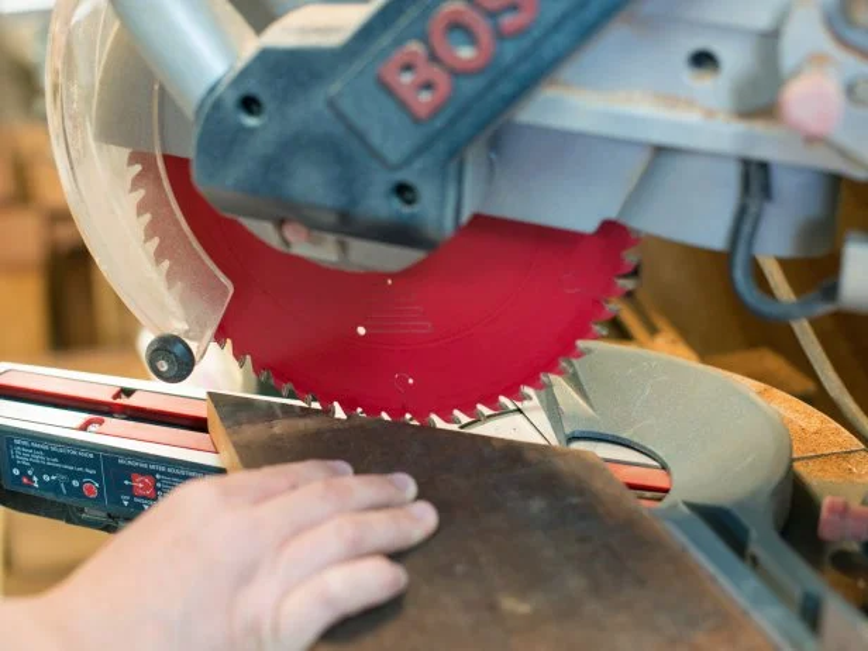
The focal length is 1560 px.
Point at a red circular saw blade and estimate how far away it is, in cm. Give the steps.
Position in the image: (412, 309)
Endpoints: (158, 254), (606, 317)
Apparent size = √((606 − 158)² + (317 − 254)²) = 452 px
Real size ≈ 23.0 cm
Depth = focal length × real size ÷ apparent size = 1560 × 23.0 ÷ 452 = 79.4 cm
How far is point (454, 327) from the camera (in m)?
0.79
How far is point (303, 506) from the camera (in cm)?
69.6
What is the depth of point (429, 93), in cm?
63.4
